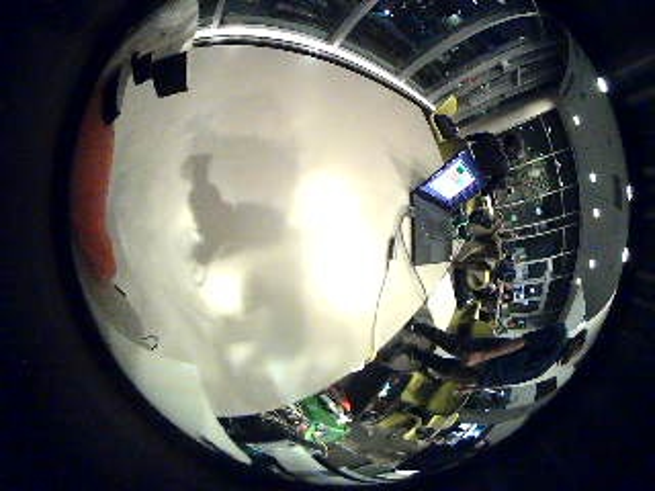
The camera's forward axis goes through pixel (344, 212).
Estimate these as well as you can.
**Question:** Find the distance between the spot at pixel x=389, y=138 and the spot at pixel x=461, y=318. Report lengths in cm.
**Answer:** Roughly 302.7 cm

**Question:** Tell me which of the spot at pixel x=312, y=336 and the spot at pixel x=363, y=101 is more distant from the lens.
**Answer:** The spot at pixel x=363, y=101

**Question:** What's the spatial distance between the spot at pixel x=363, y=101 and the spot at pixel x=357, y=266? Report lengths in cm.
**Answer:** Roughly 54.7 cm

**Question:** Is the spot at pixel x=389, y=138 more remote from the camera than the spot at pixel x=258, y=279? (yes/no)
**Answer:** Yes

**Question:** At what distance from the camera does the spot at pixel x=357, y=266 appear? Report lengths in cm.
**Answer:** Roughly 33.3 cm

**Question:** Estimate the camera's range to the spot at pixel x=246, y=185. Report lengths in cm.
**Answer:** Roughly 23.8 cm

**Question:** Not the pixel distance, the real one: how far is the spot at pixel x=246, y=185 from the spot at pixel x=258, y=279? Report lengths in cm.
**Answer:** Roughly 16.3 cm

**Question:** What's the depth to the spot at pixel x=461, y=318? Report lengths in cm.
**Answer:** Roughly 178.5 cm

